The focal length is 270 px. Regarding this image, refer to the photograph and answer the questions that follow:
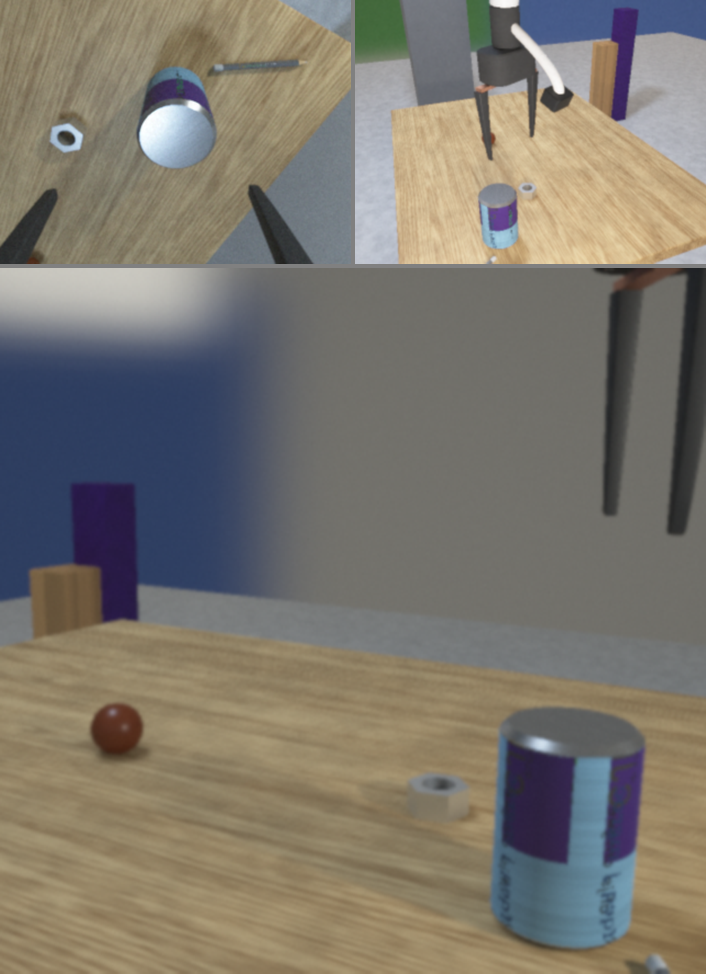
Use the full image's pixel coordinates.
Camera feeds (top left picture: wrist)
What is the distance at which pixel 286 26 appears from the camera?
11.97 inches

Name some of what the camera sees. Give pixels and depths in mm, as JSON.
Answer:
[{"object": "nut", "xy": [64, 138], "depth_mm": 364}, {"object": "can", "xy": [176, 120], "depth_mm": 238}, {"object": "pencil", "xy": [257, 64], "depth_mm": 318}]

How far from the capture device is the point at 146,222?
0.452 m

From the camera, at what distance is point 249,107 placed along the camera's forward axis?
0.354 metres

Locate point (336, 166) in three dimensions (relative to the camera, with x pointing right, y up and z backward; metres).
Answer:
(0.414, -0.085, -0.714)

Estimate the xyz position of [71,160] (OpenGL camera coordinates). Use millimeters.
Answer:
(-149, -40, -391)

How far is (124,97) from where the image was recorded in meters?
0.344

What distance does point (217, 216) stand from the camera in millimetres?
449

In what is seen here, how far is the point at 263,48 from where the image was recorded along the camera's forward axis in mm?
316

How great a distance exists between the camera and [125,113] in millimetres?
356

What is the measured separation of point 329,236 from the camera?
663 mm
